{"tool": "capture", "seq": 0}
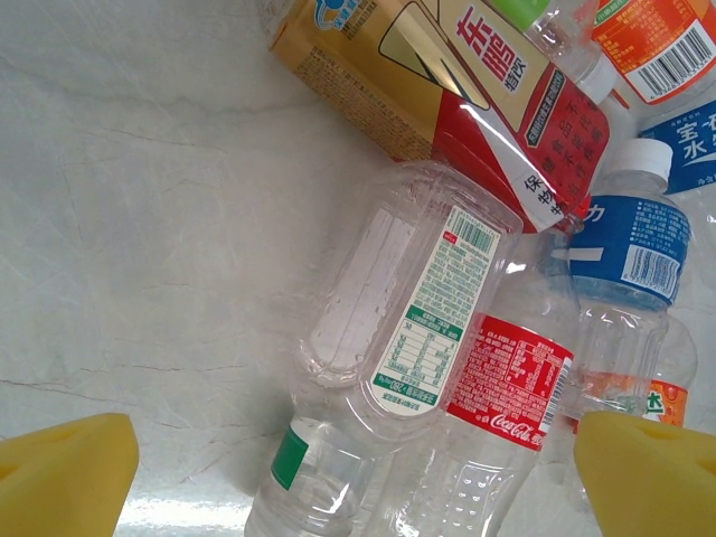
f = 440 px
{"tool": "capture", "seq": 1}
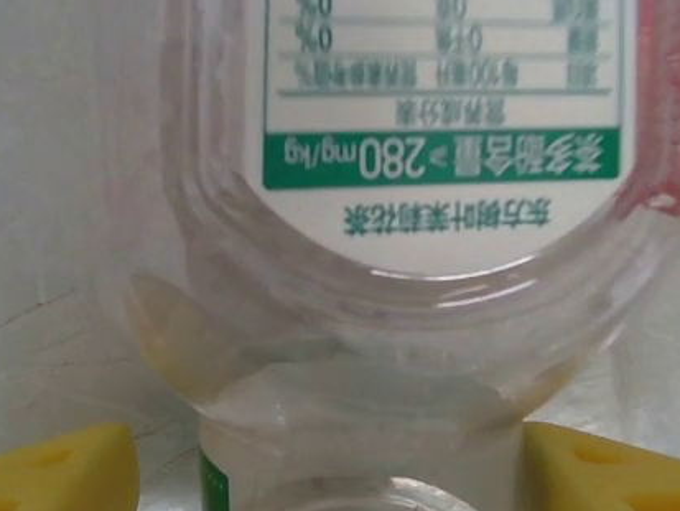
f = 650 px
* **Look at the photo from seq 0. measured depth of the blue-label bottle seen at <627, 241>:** 22 centimeters
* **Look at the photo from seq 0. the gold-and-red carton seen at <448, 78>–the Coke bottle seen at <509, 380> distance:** 12 centimeters
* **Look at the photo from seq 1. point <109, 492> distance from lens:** 8 centimeters
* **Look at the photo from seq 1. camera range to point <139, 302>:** 10 centimeters
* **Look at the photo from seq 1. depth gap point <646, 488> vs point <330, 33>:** 3 centimeters
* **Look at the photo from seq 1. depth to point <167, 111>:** 10 centimeters
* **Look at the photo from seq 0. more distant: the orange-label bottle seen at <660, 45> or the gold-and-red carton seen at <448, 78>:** the orange-label bottle
